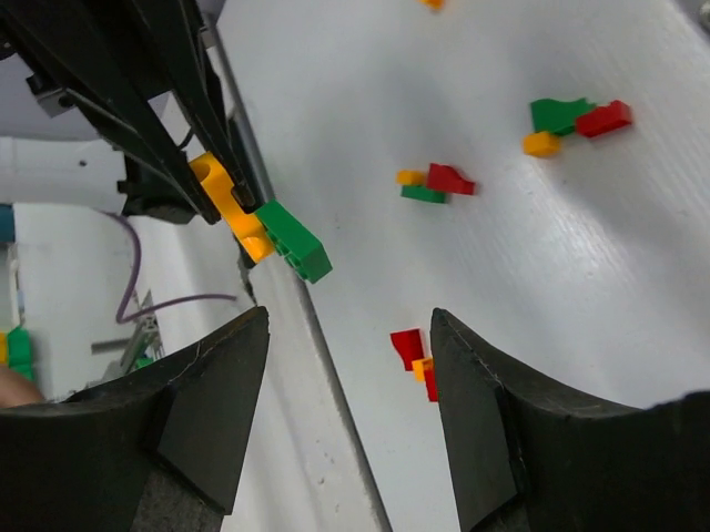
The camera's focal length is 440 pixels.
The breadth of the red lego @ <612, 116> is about 15 millimetres.
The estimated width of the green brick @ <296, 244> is 13 millimetres.
